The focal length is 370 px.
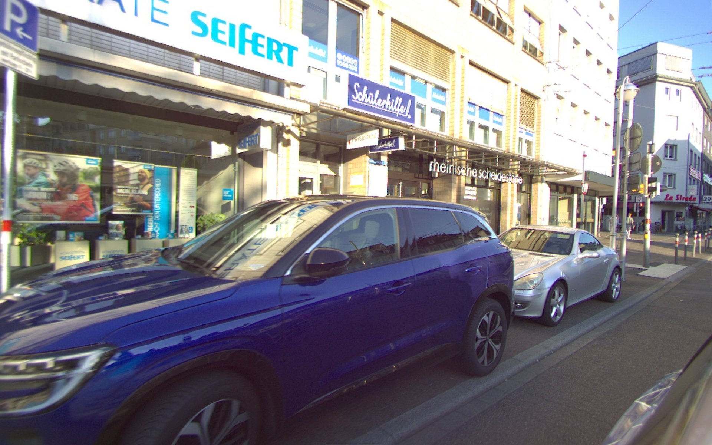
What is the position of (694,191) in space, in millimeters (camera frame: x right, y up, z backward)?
(39747, 2930, -42699)

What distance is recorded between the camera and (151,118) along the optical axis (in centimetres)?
669

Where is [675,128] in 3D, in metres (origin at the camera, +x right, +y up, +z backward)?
(35.18, 9.41, -39.99)

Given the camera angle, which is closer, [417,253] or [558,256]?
[417,253]

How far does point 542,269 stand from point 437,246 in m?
2.22

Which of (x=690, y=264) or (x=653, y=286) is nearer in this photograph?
(x=653, y=286)

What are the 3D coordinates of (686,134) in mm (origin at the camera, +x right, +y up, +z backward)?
(36951, 8836, -40521)

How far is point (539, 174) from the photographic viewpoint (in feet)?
52.4

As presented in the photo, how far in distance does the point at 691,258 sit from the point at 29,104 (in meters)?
19.1

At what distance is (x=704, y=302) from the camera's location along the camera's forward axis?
6.59m

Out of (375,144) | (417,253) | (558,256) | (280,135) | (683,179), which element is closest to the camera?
(417,253)

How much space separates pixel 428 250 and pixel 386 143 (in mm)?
5241

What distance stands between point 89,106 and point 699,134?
59.1 m

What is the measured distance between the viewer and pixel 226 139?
8.28 metres

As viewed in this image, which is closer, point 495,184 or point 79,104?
point 79,104

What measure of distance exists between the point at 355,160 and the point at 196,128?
3885mm

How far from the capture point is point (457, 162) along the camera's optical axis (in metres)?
11.8

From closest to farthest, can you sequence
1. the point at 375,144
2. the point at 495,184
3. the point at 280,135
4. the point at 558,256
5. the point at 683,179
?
1. the point at 558,256
2. the point at 280,135
3. the point at 375,144
4. the point at 495,184
5. the point at 683,179

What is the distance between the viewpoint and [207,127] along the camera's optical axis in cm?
730

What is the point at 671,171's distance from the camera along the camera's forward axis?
132ft

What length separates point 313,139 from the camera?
9.28 meters

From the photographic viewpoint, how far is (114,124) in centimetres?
710

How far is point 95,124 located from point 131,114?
52.3 inches
